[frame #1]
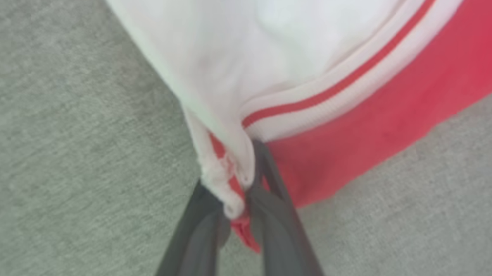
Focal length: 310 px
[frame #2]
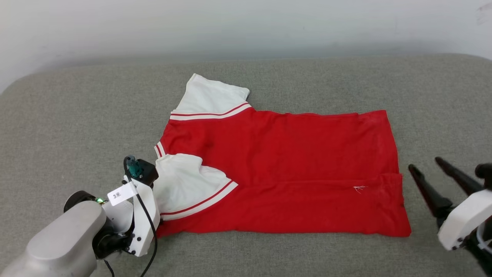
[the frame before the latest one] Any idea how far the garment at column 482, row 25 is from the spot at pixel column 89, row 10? ~12.8 cm
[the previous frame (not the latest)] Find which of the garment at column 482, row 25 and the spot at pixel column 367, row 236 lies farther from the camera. the spot at pixel column 367, row 236
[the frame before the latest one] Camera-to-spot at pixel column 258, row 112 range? ~9.8 cm
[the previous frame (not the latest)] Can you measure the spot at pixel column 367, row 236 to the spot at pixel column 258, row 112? ~7.0 cm
